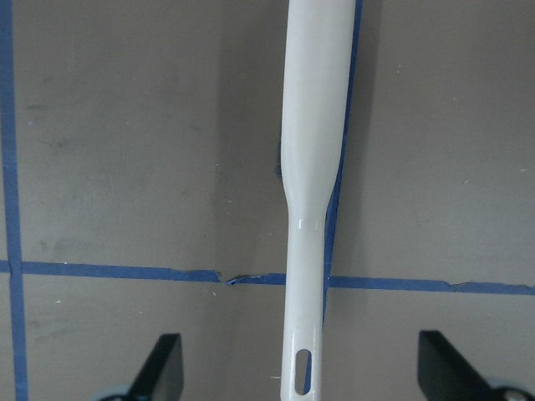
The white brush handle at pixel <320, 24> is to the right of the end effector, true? yes
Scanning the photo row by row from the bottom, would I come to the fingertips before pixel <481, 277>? yes
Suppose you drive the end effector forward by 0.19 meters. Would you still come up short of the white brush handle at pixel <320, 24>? no
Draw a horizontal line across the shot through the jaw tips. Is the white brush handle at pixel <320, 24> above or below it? above
